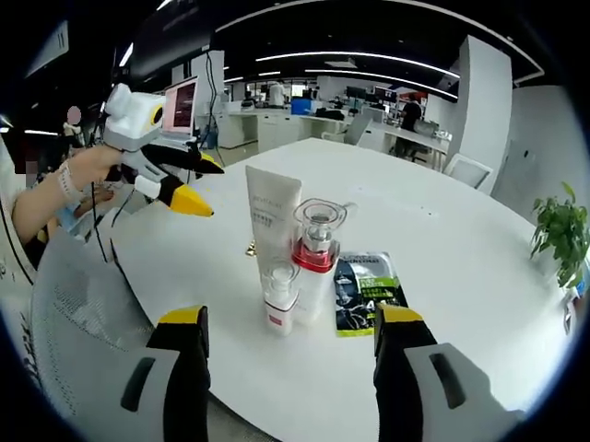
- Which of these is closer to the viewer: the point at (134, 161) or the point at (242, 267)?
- the point at (134, 161)
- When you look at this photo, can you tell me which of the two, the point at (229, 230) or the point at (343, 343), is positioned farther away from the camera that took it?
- the point at (229, 230)
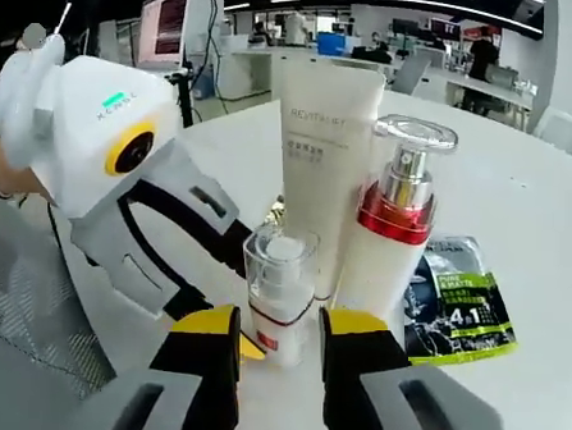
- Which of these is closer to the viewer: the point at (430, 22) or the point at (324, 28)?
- the point at (430, 22)
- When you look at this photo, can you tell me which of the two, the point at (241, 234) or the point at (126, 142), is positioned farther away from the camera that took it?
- the point at (241, 234)
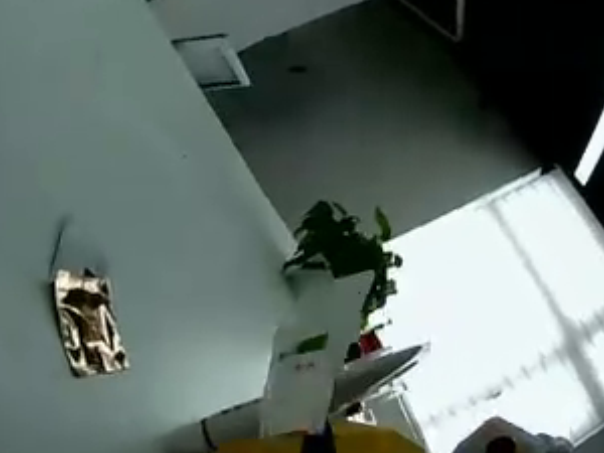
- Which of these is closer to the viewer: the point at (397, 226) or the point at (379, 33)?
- the point at (397, 226)
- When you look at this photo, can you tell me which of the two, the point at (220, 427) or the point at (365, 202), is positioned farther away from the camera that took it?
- the point at (365, 202)
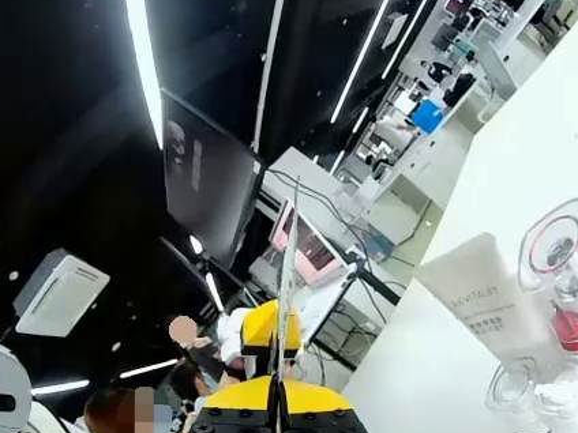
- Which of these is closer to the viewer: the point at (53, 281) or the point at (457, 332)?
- the point at (457, 332)
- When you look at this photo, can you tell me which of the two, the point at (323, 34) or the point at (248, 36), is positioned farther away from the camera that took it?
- the point at (323, 34)
